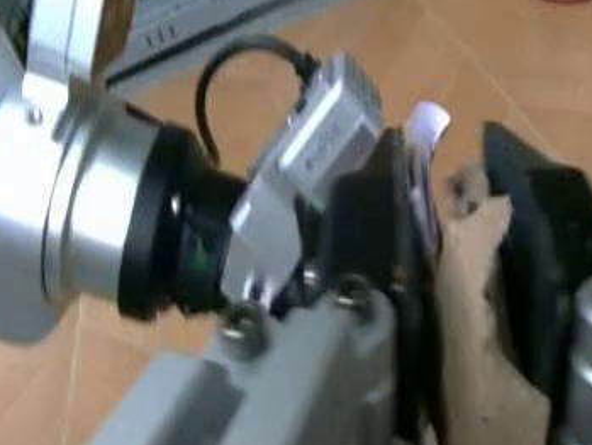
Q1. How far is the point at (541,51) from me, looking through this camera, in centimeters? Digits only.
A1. 104.9

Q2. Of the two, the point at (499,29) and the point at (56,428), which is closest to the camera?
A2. point at (56,428)

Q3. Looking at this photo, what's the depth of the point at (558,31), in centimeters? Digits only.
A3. 107.5

